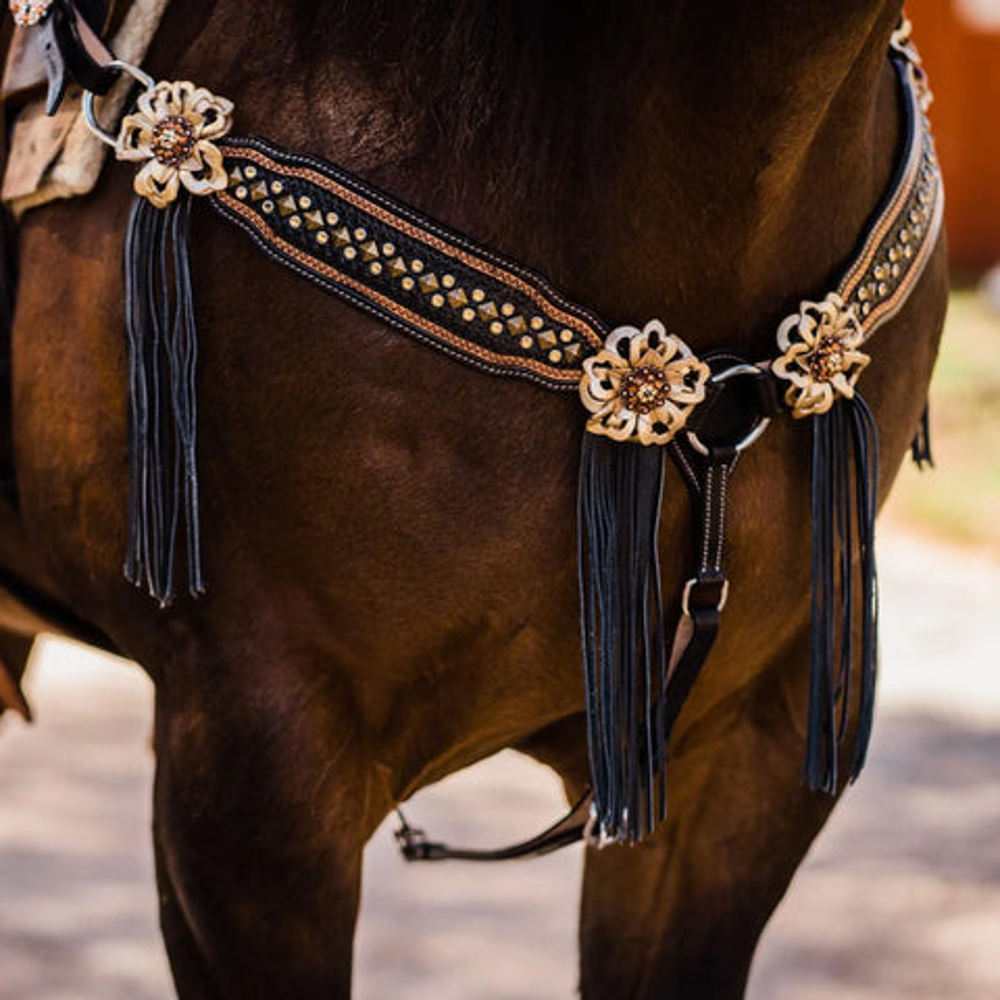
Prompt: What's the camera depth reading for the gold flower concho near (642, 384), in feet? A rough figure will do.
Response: about 6 ft

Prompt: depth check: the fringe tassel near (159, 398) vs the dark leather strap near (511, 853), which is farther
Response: the dark leather strap

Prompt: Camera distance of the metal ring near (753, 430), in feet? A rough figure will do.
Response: about 6 ft

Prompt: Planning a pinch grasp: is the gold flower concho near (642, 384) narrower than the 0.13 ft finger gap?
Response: nope

